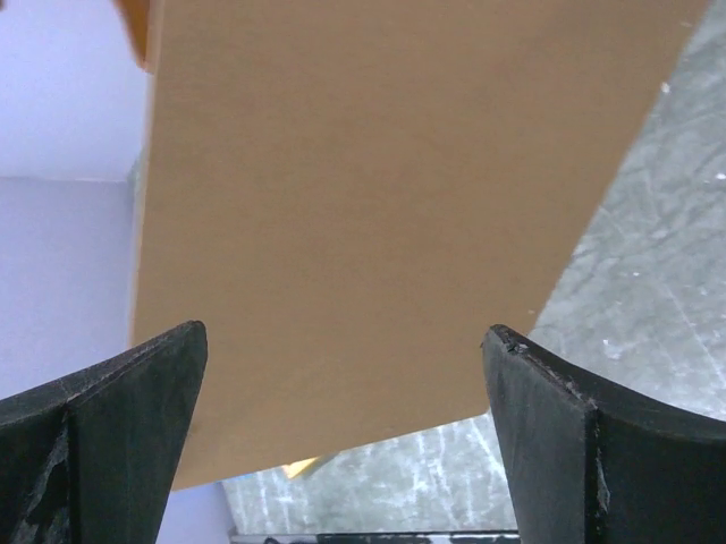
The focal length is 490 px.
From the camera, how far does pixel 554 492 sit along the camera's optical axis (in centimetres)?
9.4

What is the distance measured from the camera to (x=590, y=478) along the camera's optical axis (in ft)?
0.26

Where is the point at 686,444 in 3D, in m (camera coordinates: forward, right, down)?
(0.056, 0.037, 0.020)

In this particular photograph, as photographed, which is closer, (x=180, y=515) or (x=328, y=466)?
(x=328, y=466)

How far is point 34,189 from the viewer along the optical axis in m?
0.89

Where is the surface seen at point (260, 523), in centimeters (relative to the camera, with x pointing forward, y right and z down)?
(78.9, -16.5, 40.4)

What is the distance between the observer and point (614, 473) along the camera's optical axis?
0.07 metres

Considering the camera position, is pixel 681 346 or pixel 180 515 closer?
pixel 681 346

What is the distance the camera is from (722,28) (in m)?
0.29

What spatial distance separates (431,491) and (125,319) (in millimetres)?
654

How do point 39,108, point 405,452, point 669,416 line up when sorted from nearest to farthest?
point 669,416 → point 405,452 → point 39,108

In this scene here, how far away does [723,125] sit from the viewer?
0.969 ft

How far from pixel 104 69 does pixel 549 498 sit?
807 mm

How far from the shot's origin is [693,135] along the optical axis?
1.006 ft

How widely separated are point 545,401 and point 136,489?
86mm

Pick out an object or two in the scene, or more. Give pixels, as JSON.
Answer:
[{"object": "board", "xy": [383, 204]}]

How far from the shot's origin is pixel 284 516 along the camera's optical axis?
2.398ft

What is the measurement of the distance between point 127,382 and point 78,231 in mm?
948
